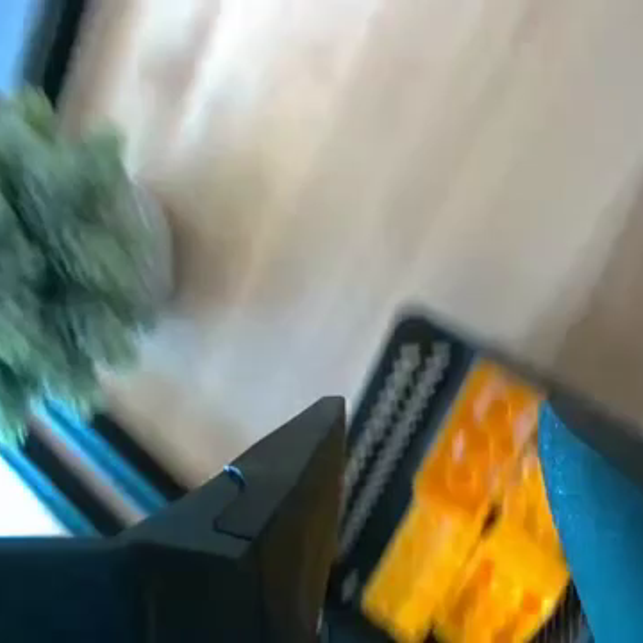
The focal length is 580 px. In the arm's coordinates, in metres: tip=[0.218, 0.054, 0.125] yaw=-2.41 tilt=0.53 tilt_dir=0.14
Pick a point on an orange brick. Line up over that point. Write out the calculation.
Orange brick: at (470, 479)
Where the gripper would land: (576, 352)
Gap right in the picture ≈ -0.037 m
Gap up in the picture ≈ -0.052 m
Picture right, in the arm's axes = (cos(yaw), sin(yaw)) = (cos(-2.41), sin(-2.41)) = (-0.744, -0.668)
Picture up, in the arm's axes = (-sin(yaw), cos(yaw)) = (0.668, -0.744)
Move = gap right * picture right + gap up * picture up = -0.037 * (-0.744, -0.668) + (-0.052) * (0.668, -0.744) = (-0.007, 0.063) m
Goal = tip + move = (0.218, 0.054) + (-0.007, 0.063) = (0.211, 0.117) m
Length of the move = sqrt((-0.007)^2 + 0.063^2) = 0.063 m
Lined up to begin with (within 0.02 m)? 0.063 >= 0.02, so no
